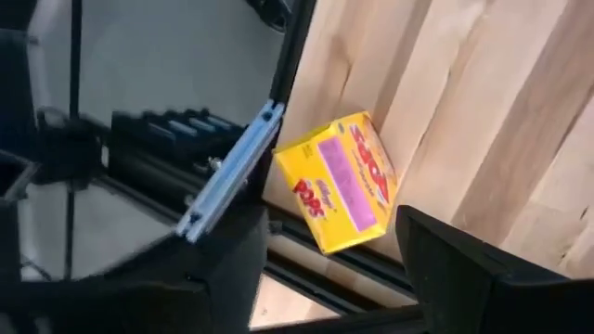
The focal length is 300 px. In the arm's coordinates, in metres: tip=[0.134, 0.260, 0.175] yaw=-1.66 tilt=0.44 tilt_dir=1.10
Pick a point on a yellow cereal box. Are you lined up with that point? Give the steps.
Yellow cereal box: at (339, 181)
Going straight down, the gripper lands at: (395, 151)
Error right in the image ≈ -0.016 m
Error up in the image ≈ -0.001 m
Image right, in the arm's axes = (cos(yaw), sin(yaw)) = (cos(-1.66), sin(-1.66)) = (-0.089, -0.996)
Image up, in the arm's axes = (-sin(yaw), cos(yaw)) = (0.996, -0.089)
Move = error right × image right + error up × image up = -0.016 × (-0.089, -0.996) + (-0.001) × (0.996, -0.089) = (0.000, 0.016) m
Target = tip + move = (0.134, 0.260) + (0.000, 0.016) = (0.134, 0.276) m
Distance to move = √(0.000² + 0.016²) = 0.016 m
Lined up (within 0.02 m)? 0.016 < 0.02, so yes
